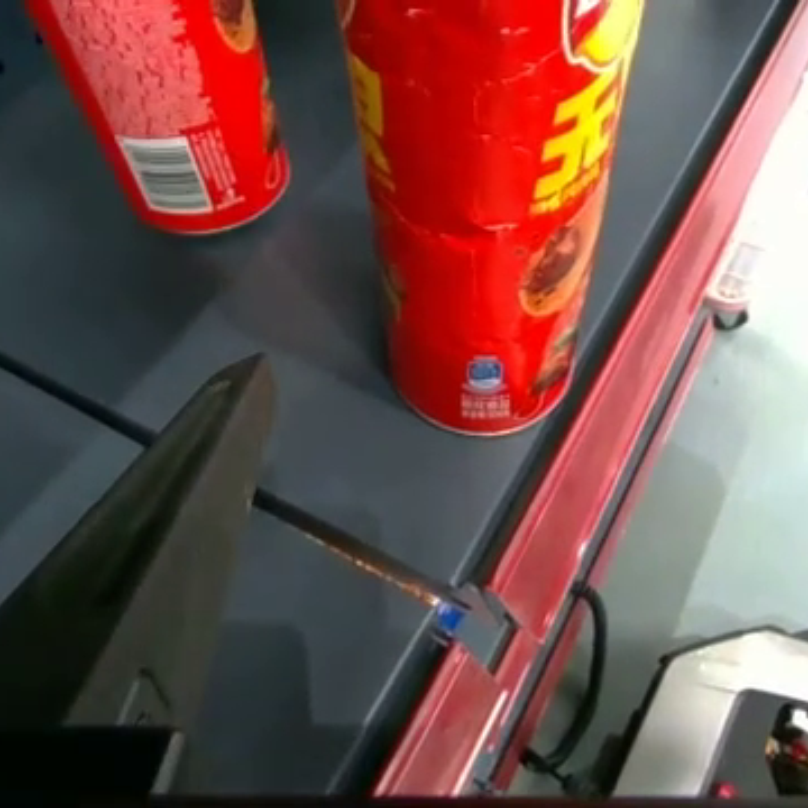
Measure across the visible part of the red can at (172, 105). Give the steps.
Actual size ≈ 6.0 cm
Edge pixels: (93, 123), (271, 84)
Size in the image = √((271 − 93)² + (123 − 84)²) = 182 px
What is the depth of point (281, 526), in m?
0.233
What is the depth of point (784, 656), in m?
0.968
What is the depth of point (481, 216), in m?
0.172
